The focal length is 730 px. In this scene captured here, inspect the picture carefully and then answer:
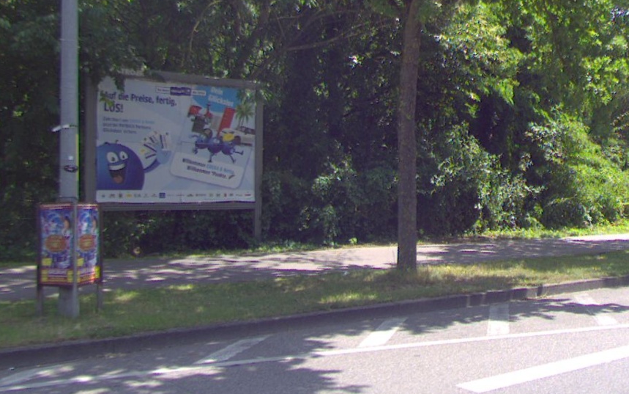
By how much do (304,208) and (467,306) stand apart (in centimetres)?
834

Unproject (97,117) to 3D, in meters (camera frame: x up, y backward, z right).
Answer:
(1.54, -15.23, -4.29)

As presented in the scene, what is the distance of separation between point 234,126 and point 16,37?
16.9 feet

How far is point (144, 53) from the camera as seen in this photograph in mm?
18464

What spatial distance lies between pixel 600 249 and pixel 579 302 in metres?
7.28

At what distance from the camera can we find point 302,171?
20.2 m

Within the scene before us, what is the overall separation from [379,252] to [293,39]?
17.8ft

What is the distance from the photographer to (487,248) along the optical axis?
1600cm

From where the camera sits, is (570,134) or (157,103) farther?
(570,134)

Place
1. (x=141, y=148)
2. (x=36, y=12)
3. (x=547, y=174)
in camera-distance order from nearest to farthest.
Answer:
(x=36, y=12), (x=141, y=148), (x=547, y=174)

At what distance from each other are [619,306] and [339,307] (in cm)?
379

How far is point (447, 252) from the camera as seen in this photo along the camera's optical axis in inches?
591

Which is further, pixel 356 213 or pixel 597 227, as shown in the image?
pixel 597 227

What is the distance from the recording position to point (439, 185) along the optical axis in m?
18.5

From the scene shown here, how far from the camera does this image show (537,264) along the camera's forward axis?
1318cm

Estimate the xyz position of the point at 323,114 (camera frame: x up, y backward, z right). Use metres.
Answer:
(2.68, -24.72, 0.37)

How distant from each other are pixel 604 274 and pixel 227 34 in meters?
9.50

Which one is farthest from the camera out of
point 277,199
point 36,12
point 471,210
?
point 471,210

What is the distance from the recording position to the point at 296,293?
9461 millimetres

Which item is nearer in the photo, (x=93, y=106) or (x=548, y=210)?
(x=93, y=106)

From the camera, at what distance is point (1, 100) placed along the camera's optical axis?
14.6 meters

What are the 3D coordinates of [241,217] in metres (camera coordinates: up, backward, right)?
(-0.45, -17.20, -1.64)

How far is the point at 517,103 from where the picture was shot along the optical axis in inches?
886
